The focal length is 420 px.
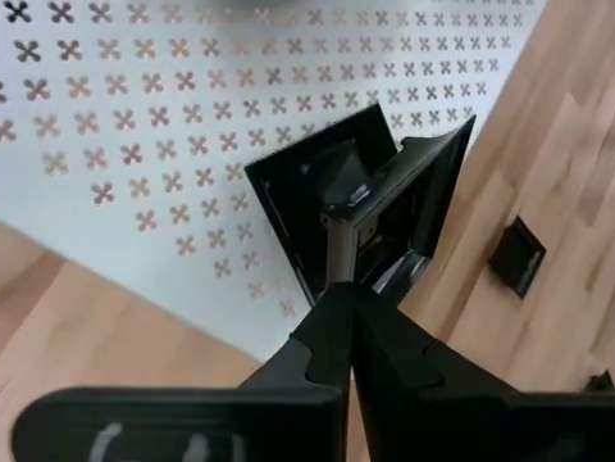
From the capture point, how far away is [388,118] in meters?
0.18

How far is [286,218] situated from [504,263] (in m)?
0.32

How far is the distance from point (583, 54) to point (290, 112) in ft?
1.57

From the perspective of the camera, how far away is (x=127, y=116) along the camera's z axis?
0.14m

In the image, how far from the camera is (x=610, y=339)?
0.52m

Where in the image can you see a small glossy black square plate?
[341, 193]

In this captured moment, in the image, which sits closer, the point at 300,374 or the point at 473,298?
the point at 300,374

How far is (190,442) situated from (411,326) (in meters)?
0.05

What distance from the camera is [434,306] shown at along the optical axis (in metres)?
0.38

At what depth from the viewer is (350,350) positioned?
7.1 centimetres

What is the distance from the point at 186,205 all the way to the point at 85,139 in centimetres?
3.7

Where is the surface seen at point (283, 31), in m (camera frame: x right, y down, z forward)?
(-0.009, -0.077, 0.162)

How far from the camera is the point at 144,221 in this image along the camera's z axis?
14.2 centimetres

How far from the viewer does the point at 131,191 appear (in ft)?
0.46

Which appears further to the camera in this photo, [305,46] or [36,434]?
[305,46]

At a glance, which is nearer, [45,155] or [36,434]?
[36,434]

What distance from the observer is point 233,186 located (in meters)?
0.15

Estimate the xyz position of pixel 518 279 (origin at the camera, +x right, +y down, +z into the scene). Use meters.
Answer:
(0.217, 0.050, 0.420)
